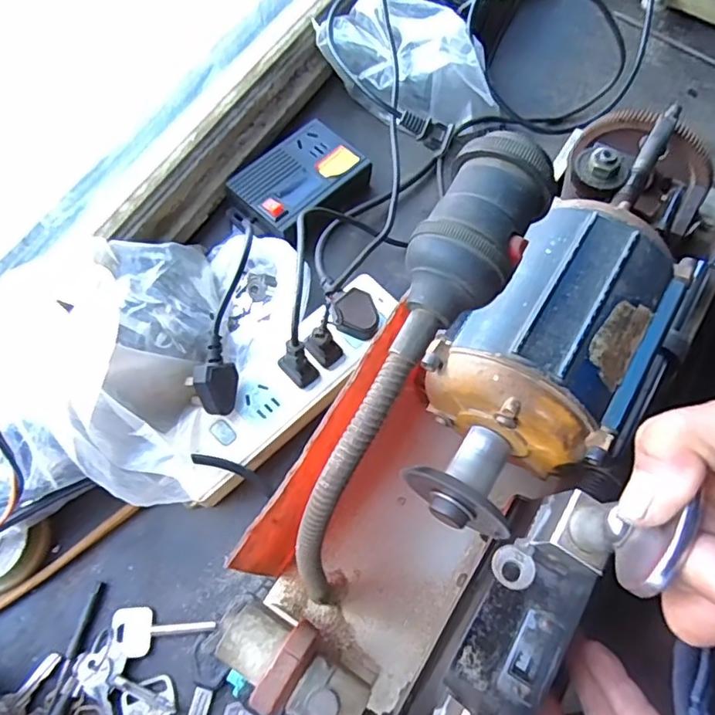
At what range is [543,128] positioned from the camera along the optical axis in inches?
19.47

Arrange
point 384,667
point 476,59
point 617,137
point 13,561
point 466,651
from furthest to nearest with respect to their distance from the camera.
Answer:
point 476,59, point 617,137, point 13,561, point 384,667, point 466,651

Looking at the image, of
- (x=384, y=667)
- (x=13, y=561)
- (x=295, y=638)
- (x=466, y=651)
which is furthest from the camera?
(x=13, y=561)

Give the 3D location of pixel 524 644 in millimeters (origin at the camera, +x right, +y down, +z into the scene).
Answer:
(79, 135, 270)

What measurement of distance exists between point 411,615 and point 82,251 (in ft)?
0.963

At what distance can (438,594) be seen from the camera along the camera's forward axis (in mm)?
324

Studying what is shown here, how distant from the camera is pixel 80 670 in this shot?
13.43 inches

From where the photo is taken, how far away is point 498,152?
20.2cm

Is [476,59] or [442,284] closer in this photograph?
[442,284]

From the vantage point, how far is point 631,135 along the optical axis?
1.284 feet

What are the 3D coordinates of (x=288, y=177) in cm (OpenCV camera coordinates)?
(-5.4, -14.2, 45.2)

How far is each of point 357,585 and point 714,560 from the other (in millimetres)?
198

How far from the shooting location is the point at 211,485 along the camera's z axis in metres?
0.366

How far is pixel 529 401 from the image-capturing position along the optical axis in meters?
0.254

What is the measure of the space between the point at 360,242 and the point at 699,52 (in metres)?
0.377

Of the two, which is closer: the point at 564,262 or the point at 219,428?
the point at 564,262

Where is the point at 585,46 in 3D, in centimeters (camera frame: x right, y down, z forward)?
(22.0, -29.9, 55.3)

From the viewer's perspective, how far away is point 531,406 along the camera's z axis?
0.834 feet

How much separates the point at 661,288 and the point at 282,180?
0.286m

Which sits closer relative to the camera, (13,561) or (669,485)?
(669,485)

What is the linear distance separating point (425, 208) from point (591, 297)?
242 mm

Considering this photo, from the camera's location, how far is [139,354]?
0.361 metres

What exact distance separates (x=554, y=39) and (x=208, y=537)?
1.774 feet
